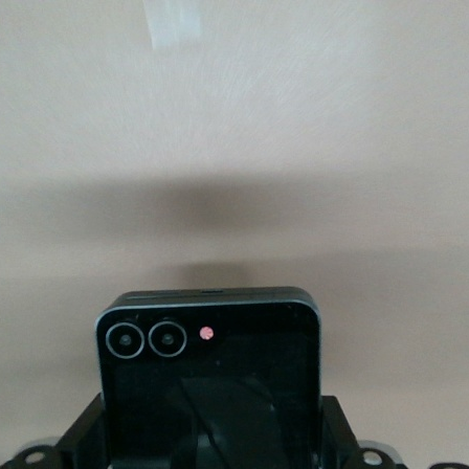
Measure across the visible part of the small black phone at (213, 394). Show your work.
Physical span: about 7.1 cm
Edges: (103, 394), (319, 394)
Span in pixels = 319 - 103 = 216 px
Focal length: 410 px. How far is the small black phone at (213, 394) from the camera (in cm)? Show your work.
Distance = focal length * physical span / span in pixels = 410 * 7.1 / 216 = 13.5 cm
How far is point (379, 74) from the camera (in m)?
0.191
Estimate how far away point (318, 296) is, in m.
0.222
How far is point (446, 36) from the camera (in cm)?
18.8
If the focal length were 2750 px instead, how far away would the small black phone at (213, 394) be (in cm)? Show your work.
Distance = focal length * physical span / span in pixels = 2750 * 7.1 / 216 = 90.4 cm
